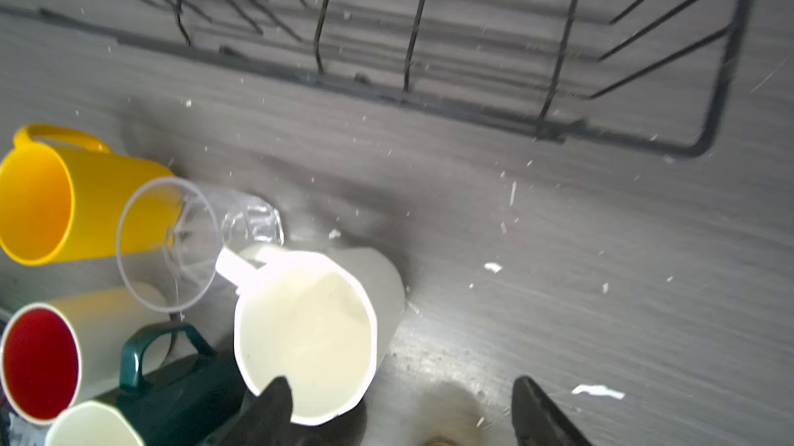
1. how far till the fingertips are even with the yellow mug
Estimated 16.3 centimeters.
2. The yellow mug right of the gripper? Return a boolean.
false
